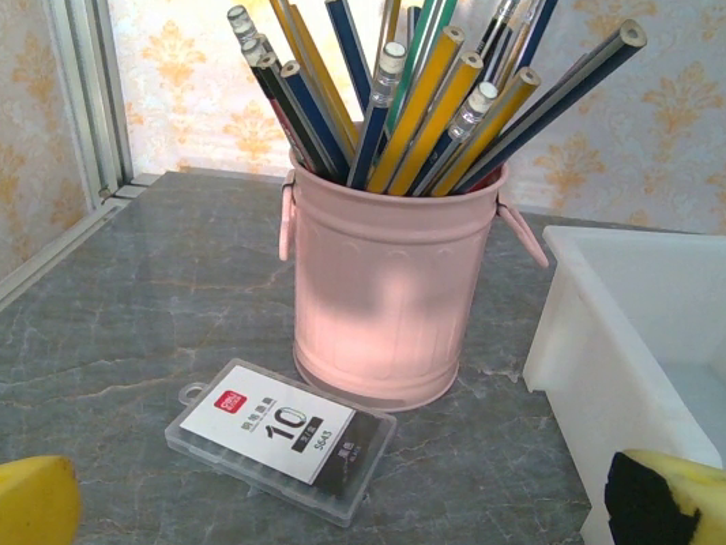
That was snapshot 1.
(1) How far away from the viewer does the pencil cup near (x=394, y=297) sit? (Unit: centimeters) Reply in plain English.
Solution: 22.7 cm.
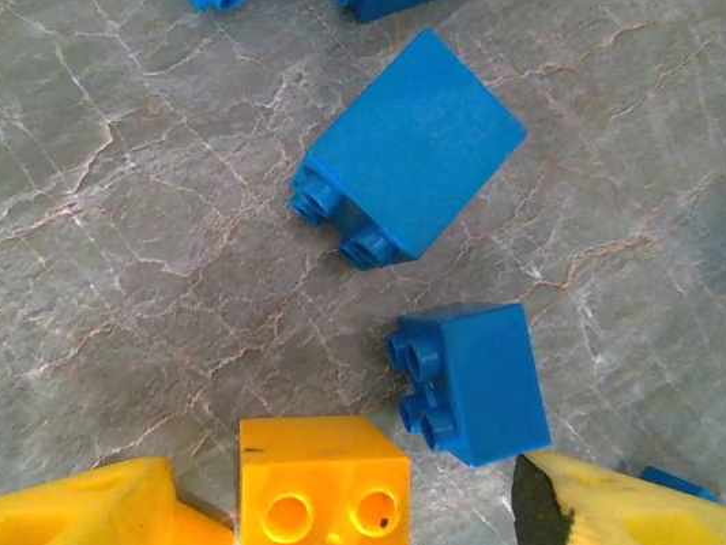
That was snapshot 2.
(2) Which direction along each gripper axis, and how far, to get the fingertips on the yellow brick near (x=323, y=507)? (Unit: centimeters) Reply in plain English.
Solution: You'd move 0.3 cm to the left, 0.7 cm down and 0.0 cm forward.
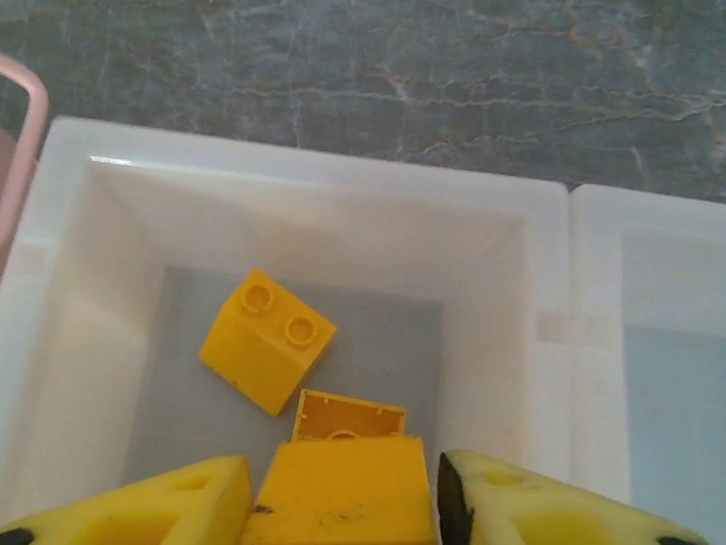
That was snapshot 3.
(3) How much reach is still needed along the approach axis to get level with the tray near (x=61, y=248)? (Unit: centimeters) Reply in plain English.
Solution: 3.6 cm in the pointing direction.
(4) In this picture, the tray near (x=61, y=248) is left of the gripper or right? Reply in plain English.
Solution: It's left for the tray near (x=61, y=248).
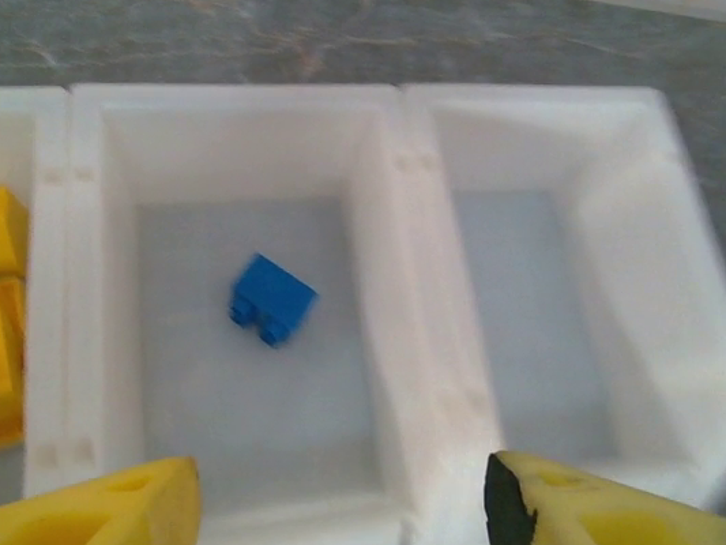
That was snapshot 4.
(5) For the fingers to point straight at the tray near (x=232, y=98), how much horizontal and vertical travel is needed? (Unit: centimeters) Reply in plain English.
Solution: 4.0 cm to the left and 4.8 cm up to line up with the tray near (x=232, y=98).
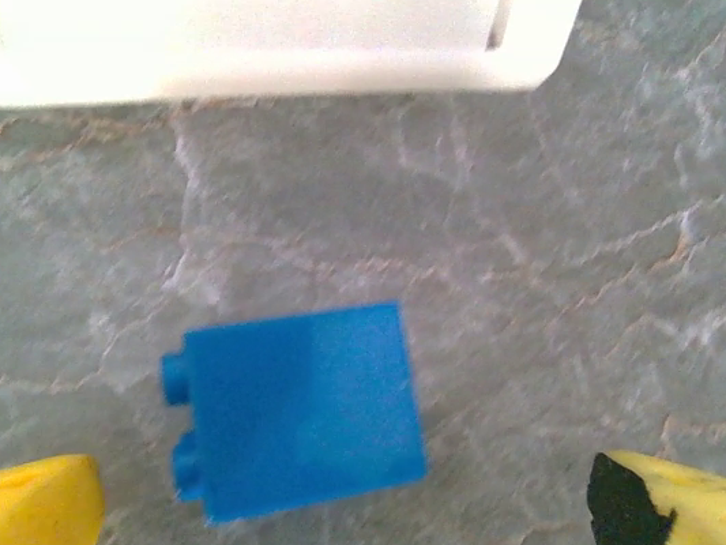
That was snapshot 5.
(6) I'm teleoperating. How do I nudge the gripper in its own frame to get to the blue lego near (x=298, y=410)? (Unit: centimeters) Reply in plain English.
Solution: 0.7 cm to the left, 1.3 cm up and 0.3 cm forward.
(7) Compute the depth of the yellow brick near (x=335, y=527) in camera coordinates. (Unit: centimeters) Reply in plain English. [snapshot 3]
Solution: Estimated at 7.9 cm.
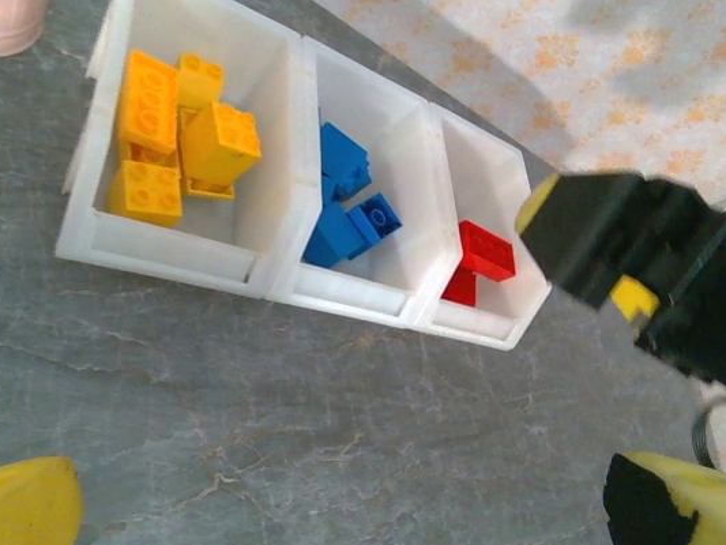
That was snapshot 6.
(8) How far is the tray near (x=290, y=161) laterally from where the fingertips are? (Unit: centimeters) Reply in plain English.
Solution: Something like 3.0 cm to the left.
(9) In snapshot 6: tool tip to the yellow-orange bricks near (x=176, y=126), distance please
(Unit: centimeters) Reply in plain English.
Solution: It measures 29.0 cm.
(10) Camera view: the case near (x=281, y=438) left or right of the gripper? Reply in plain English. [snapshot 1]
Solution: The answer is left.
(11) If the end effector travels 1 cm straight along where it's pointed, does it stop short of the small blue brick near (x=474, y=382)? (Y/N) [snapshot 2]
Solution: Y
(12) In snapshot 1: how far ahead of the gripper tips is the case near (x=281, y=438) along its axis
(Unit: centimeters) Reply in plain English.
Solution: Roughly 10.9 cm.
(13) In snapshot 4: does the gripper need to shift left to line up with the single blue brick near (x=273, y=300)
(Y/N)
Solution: Y
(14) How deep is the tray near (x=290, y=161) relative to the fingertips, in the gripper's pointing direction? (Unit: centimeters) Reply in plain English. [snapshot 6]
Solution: The tray near (x=290, y=161) is 25.2 cm ahead.
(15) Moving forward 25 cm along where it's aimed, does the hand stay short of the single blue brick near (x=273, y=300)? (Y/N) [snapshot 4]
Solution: N
